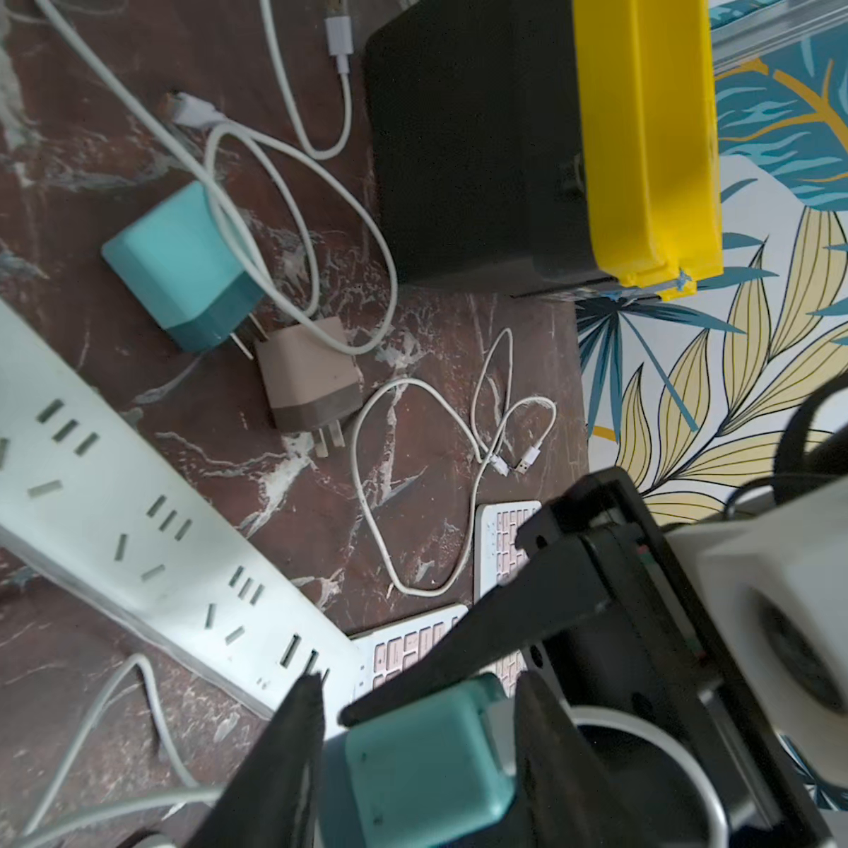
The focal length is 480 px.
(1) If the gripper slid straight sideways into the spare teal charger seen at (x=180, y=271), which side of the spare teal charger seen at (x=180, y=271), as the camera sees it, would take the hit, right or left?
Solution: right
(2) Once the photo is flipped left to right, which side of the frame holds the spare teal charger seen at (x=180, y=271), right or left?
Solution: right
